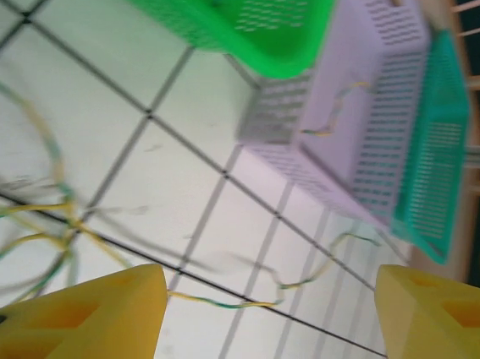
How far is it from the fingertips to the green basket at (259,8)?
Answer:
Around 28 cm to the green basket at (259,8).
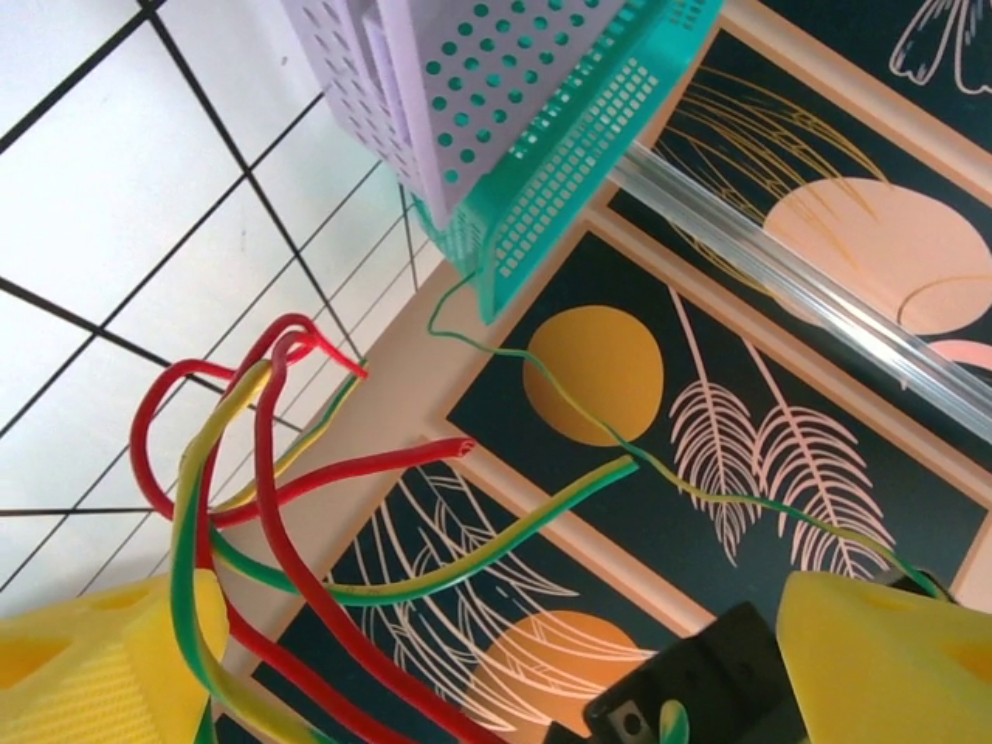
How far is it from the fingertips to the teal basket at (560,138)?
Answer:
Around 28 cm to the teal basket at (560,138).
